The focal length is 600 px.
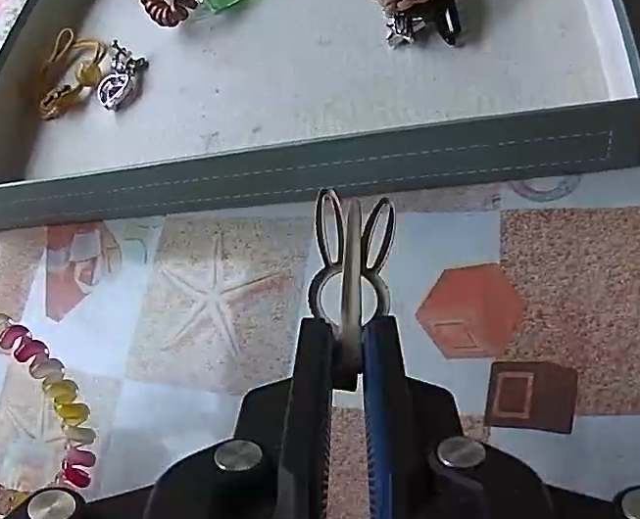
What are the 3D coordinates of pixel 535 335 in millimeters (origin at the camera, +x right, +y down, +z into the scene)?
(63, 24, 170)

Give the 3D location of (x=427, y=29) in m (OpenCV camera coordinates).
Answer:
(0.043, -0.092, 0.227)

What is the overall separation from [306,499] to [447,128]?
12.2cm

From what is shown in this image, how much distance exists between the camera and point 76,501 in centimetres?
7.2

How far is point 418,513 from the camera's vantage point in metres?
0.075

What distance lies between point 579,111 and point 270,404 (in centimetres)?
11.9

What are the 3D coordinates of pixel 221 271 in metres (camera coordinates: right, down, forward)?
(-0.035, 0.005, 0.216)

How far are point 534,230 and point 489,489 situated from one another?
127mm

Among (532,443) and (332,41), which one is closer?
(532,443)

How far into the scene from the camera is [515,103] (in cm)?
20.2

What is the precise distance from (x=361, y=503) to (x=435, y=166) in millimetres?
106

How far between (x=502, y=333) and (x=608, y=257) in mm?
41

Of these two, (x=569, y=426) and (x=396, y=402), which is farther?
(x=569, y=426)

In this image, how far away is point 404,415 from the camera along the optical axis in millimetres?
91

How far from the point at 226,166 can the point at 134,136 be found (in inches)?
3.35

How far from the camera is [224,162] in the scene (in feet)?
0.633

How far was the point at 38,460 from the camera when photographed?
0.208 metres

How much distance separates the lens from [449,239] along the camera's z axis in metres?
0.193

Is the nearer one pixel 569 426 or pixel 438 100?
pixel 569 426

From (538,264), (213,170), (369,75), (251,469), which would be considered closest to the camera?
(251,469)

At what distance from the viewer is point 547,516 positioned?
2.63 inches

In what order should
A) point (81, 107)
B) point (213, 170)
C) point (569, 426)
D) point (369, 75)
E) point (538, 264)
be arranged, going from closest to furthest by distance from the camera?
point (569, 426) → point (538, 264) → point (213, 170) → point (369, 75) → point (81, 107)

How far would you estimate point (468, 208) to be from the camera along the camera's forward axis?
19.4cm
